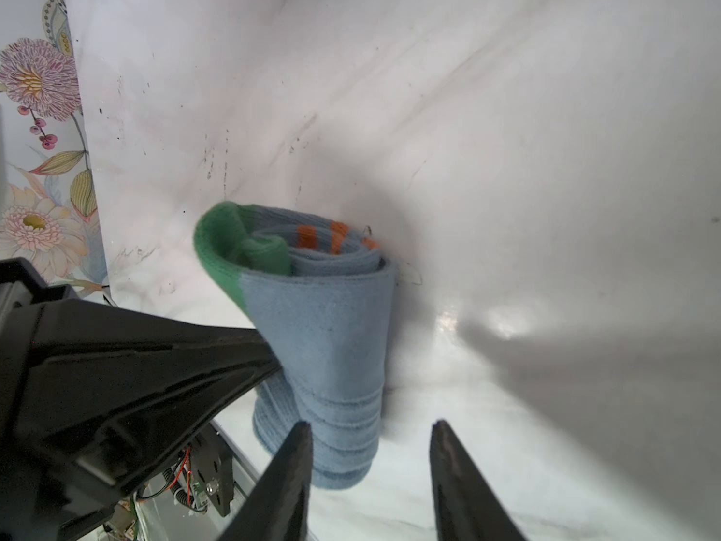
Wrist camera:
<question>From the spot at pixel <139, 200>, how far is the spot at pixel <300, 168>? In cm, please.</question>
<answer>Estimated: 26.4cm.</answer>
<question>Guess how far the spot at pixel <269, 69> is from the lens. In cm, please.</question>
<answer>Close to 15.6cm.</answer>
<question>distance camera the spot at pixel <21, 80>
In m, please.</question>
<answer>Around 0.422m.</answer>
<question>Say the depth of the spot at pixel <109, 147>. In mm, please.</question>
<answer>Depth: 369mm.</answer>
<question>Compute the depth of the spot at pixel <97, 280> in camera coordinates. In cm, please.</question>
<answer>Looks like 54.0cm.</answer>
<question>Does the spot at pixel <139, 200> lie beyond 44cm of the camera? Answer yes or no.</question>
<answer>No</answer>
